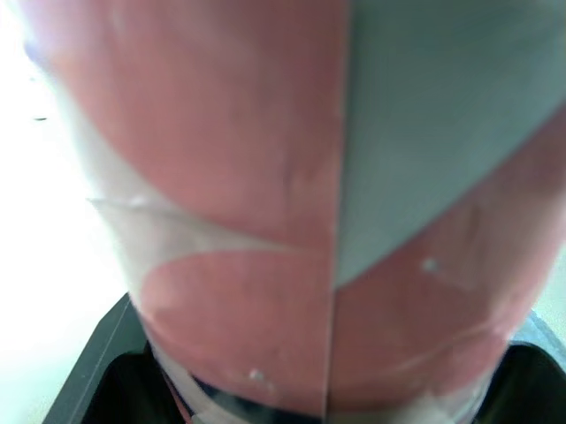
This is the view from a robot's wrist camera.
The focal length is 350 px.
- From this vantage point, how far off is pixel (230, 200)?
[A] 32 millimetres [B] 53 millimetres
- [B] 53 millimetres
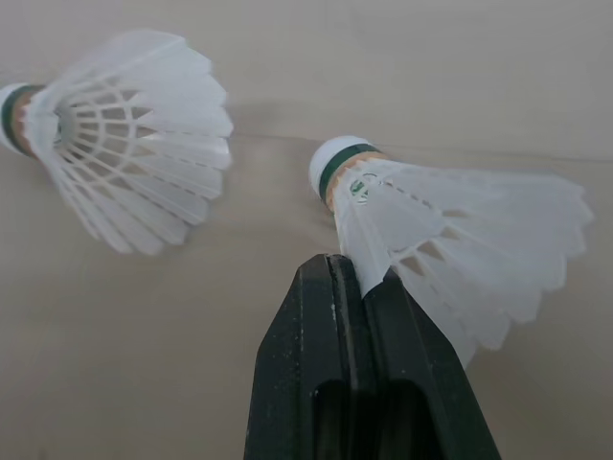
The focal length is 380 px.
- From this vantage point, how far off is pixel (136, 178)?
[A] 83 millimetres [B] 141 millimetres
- [B] 141 millimetres
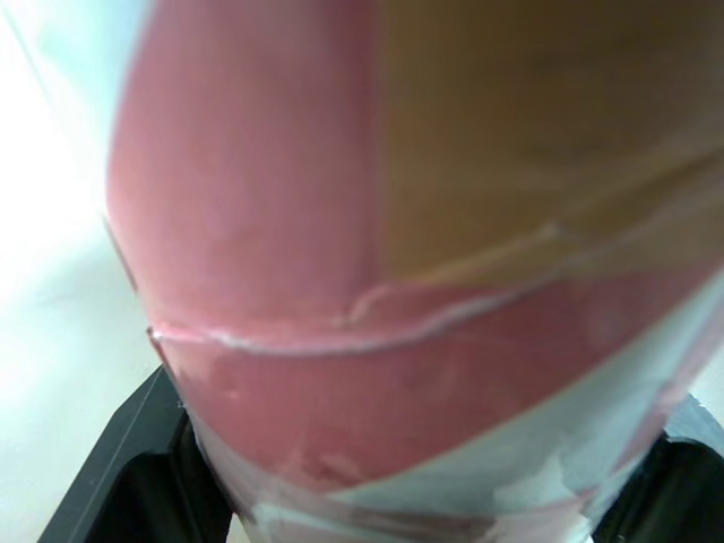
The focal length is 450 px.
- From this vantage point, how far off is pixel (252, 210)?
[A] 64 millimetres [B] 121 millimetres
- [A] 64 millimetres
